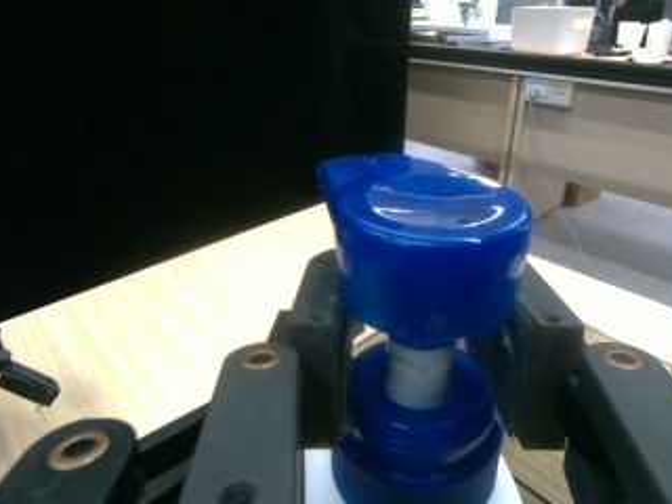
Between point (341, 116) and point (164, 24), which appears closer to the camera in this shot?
point (164, 24)

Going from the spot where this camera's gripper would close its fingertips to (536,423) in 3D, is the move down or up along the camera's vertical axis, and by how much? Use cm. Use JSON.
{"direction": "down", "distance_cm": 2.4}

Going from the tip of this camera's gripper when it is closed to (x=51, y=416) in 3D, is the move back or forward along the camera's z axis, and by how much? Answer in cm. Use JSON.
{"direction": "forward", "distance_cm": 27.9}

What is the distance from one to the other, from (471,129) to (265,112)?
0.82 meters

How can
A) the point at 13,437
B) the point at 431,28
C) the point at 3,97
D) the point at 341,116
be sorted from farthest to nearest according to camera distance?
the point at 431,28 > the point at 341,116 > the point at 3,97 > the point at 13,437

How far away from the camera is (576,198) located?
2.05m

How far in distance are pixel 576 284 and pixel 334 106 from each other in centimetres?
118.4

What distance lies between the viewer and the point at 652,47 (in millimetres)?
1464

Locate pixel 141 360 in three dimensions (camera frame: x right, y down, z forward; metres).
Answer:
(-0.181, 0.102, 0.443)

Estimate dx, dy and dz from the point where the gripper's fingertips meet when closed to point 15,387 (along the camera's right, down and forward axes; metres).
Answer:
(-0.249, 0.092, 0.238)

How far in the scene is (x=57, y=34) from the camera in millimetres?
1072

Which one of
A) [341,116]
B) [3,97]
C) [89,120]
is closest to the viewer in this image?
[3,97]

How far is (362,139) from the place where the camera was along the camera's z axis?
1579mm

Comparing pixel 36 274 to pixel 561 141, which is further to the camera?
pixel 561 141

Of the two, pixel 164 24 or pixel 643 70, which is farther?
pixel 164 24

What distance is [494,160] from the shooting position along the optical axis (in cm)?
174.1

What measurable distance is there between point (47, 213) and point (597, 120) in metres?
1.60

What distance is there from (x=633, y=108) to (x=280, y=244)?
4.100ft

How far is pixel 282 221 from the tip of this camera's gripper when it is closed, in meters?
0.59

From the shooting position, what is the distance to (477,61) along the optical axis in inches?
45.55

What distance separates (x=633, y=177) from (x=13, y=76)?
1685mm

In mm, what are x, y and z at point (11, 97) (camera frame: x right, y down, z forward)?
(-715, -342, 1062)

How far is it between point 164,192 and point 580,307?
3.890 ft

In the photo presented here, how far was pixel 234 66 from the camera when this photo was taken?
4.397ft

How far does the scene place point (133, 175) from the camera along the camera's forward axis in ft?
4.21

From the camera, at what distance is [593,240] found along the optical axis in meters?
1.80

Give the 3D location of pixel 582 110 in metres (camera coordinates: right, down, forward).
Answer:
(0.798, -0.459, 1.411)
